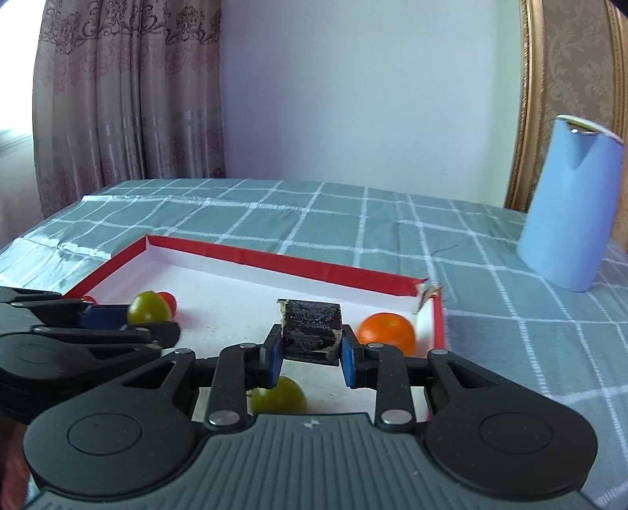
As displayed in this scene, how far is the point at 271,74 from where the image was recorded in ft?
3.37

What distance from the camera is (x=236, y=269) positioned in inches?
11.53

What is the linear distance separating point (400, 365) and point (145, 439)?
0.07 meters

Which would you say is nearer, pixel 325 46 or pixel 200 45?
pixel 325 46

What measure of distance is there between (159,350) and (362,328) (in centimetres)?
13.9

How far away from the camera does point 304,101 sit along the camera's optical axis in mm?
1035

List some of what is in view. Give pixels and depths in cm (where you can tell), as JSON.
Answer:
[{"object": "light blue kettle", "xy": [569, 204]}, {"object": "checked counter", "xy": [353, 219], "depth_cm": 44.5}]

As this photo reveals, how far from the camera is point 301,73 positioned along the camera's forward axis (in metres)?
0.98

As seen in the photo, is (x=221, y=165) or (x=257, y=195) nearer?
(x=257, y=195)

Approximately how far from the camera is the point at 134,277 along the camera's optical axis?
0.966ft

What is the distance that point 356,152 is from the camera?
1050mm

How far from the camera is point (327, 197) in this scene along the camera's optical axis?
1.734ft

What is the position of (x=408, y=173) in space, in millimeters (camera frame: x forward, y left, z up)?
(1000, -353, 324)

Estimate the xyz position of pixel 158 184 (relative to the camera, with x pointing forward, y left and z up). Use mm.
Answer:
(632, 377, 192)

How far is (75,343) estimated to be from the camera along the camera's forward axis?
9.5 centimetres

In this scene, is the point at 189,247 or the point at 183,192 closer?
the point at 189,247

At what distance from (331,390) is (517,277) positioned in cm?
29.3

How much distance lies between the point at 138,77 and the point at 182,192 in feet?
2.26
